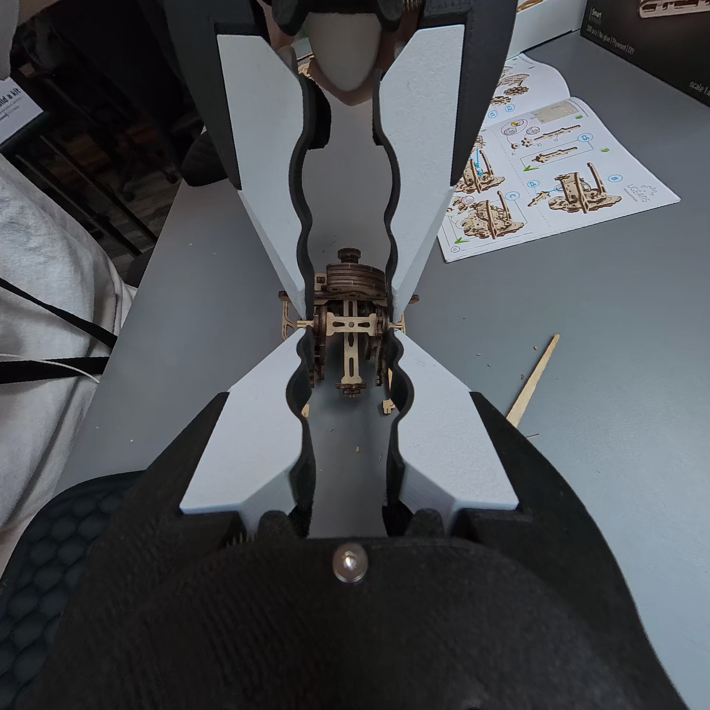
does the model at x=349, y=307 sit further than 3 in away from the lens yes
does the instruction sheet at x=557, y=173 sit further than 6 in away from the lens yes
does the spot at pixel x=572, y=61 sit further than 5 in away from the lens yes
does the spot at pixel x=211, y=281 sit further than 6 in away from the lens yes
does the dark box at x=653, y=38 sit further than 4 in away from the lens yes
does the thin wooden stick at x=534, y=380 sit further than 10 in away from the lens no
